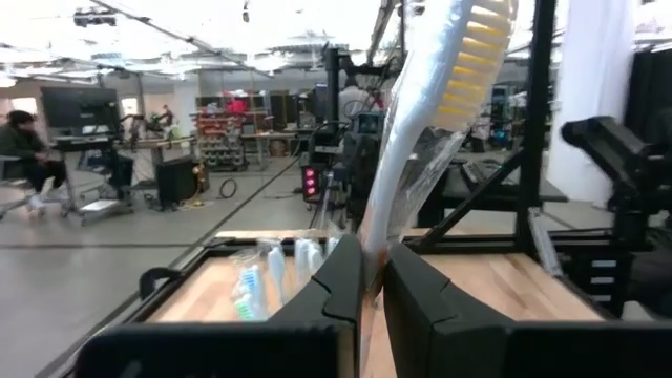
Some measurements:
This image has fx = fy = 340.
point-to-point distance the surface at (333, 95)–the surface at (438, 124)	1.06m
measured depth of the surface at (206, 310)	0.56m
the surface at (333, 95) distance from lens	1.10m
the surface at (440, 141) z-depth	0.09m
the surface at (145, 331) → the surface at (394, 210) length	0.07m
